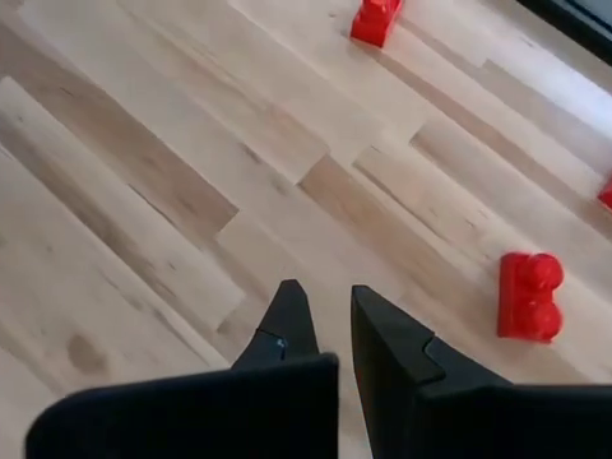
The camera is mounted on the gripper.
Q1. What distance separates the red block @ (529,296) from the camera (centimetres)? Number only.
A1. 29.0

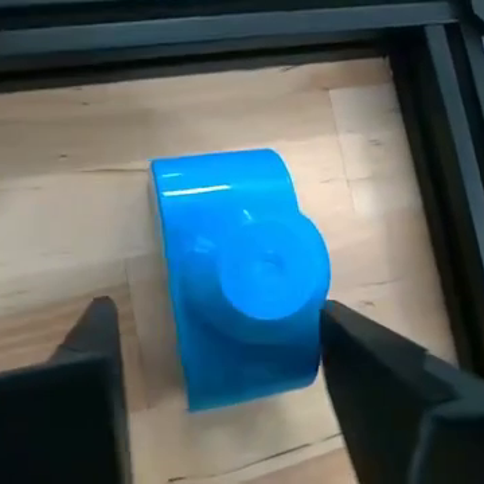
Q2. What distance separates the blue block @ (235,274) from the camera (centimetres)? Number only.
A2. 8.0

